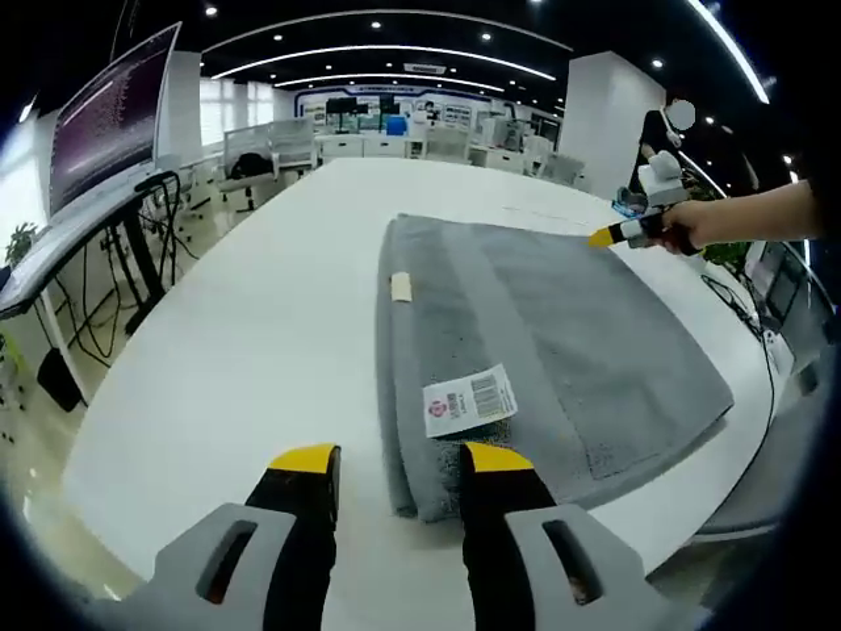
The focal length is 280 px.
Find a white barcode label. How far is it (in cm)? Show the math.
Pixel: (477, 400)
Endpoints: (425, 414), (511, 388)
Span in the image = sqrt((511 - 425)^2 + (414 - 388)^2) = 90 px
True span ≈ 4.8 cm
Distance from the camera = focal length * true span / span in the image = 280 * 4.8 / 90 = 14.9 cm
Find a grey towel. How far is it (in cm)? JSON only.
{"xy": [618, 391], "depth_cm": 16.4}
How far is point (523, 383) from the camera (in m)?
0.161
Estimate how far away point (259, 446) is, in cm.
12.4
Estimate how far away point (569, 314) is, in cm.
22.3
